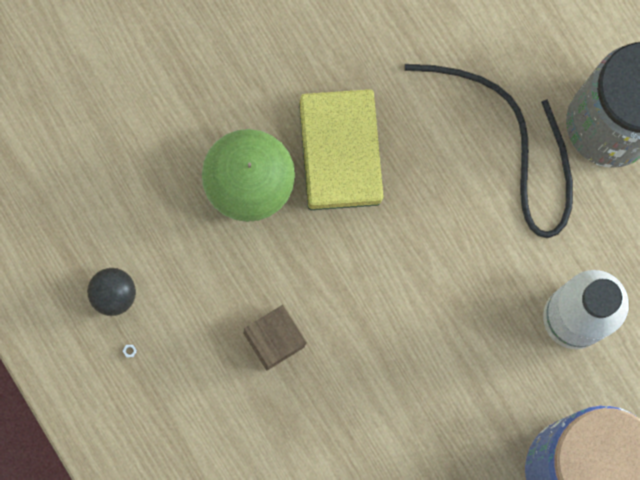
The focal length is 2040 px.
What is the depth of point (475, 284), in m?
1.709
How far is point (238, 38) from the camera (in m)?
1.732
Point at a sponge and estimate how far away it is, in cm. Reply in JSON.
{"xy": [340, 149], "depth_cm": 169.4}
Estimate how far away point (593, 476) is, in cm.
155.2
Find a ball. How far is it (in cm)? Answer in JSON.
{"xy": [111, 291], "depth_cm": 164.9}
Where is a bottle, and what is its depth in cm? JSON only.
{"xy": [585, 309], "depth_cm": 160.1}
